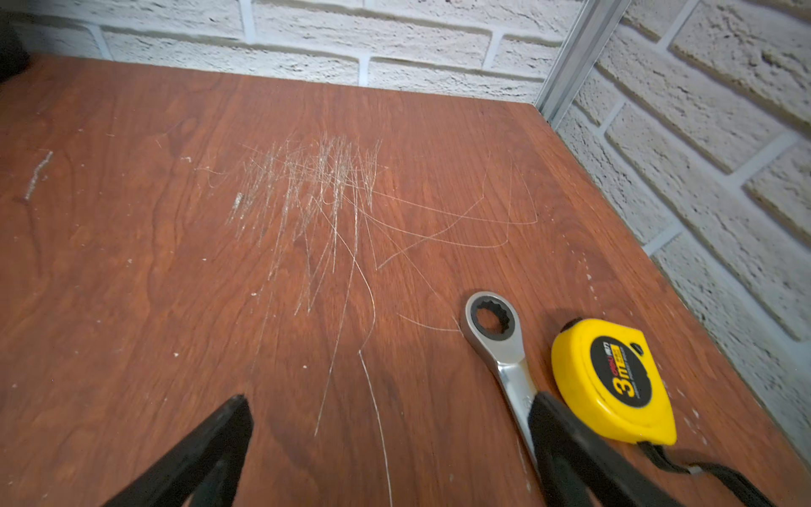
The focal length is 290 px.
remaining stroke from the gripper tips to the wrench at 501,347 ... 6.3 centimeters
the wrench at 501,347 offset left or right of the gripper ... 6.3 centimeters right
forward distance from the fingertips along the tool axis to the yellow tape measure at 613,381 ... 4.6 centimeters
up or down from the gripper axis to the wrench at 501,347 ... down
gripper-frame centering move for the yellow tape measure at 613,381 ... 11.9 centimeters right, 4.1 centimeters down
